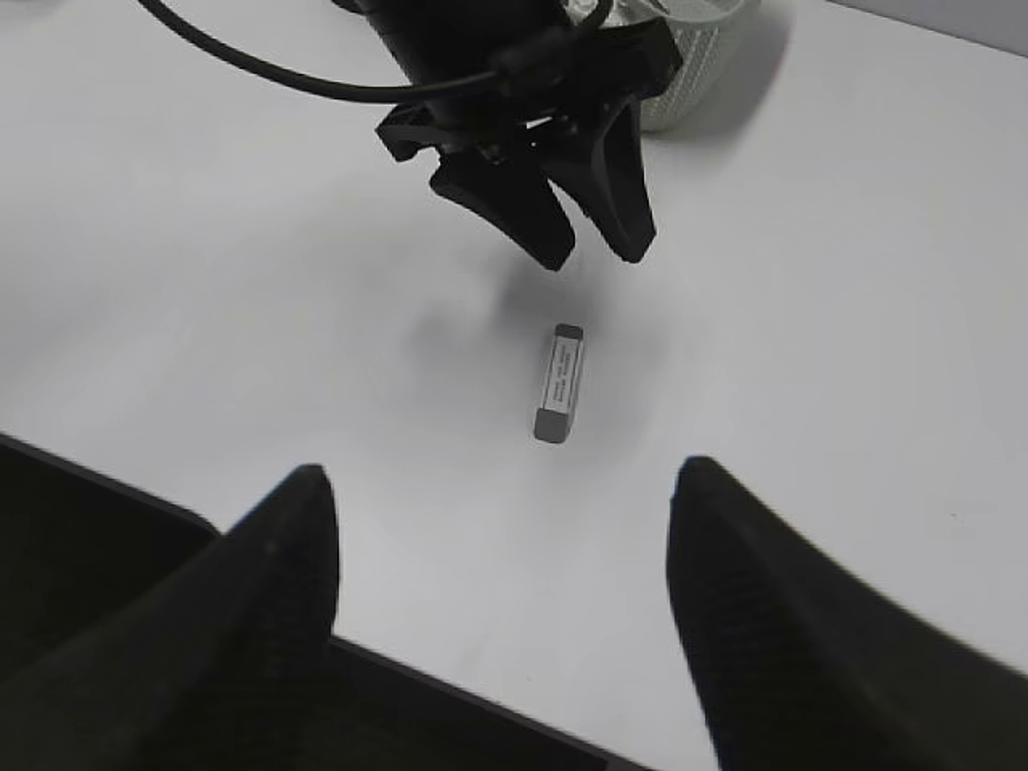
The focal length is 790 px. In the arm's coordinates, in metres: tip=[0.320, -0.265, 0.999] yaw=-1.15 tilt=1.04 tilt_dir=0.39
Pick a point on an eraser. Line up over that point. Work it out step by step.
Eraser: pixel (554, 416)
Where the gripper would land: (472, 759)
Offset right in the picture ≈ 0.037 m
Offset up in the picture ≈ 0.144 m
Picture right, in the arm's axes = (cos(yaw), sin(yaw)) = (cos(-1.15), sin(-1.15)) = (0.408, -0.913)
Picture up, in the arm's axes = (-sin(yaw), cos(yaw)) = (0.913, 0.408)
Move = offset right · picture right + offset up · picture up = 0.037 · (0.408, -0.913) + 0.144 · (0.913, 0.408) = (0.147, 0.025) m
Goal = tip + move = (0.320, -0.265) + (0.147, 0.025) = (0.467, -0.240) m
Distance to move = √(0.147² + 0.025²) = 0.149 m
Lined up before moving (within 0.02 m)? 0.149 ≥ 0.02, so no
